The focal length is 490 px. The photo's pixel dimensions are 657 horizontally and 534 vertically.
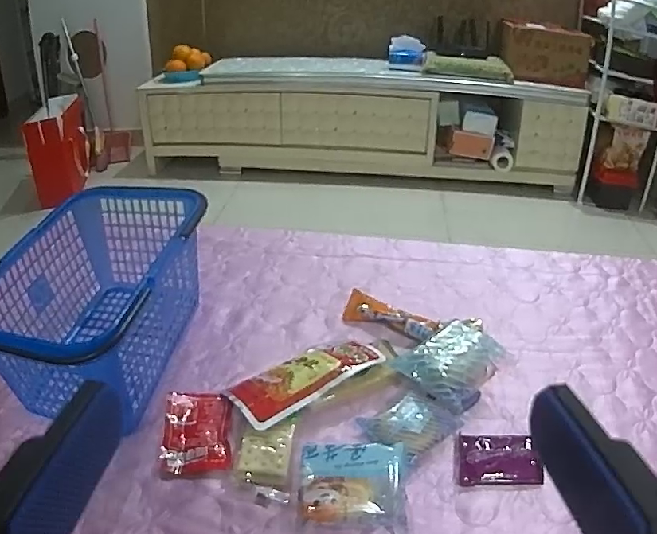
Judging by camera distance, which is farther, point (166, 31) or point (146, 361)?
point (166, 31)

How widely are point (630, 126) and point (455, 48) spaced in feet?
2.320

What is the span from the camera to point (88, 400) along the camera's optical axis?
0.311 ft

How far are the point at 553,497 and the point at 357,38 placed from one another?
1.827 metres

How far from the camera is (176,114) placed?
167.2 centimetres

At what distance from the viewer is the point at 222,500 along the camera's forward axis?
330 mm

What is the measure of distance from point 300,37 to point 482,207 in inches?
38.72

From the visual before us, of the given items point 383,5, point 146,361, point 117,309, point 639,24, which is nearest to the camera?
point 146,361

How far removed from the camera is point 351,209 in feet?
5.142

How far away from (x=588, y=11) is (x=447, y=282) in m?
1.585

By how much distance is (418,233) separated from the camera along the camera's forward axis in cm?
145.5

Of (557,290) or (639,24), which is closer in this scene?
(557,290)

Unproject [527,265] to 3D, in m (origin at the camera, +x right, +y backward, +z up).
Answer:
(0.254, -0.590, 0.000)

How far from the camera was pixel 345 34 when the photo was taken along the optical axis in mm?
1789

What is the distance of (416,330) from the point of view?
471 mm

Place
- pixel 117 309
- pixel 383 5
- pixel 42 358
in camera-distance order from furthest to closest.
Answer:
1. pixel 383 5
2. pixel 117 309
3. pixel 42 358

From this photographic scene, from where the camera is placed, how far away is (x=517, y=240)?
143.2 centimetres

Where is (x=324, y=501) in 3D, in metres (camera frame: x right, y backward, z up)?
(-0.003, -0.311, -0.163)

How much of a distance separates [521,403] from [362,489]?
180mm

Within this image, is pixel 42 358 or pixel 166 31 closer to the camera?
pixel 42 358

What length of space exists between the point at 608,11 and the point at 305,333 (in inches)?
61.74

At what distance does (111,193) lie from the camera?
50.0 centimetres

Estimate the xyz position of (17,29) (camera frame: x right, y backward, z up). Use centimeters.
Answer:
(-200.9, -240.3, 150.4)
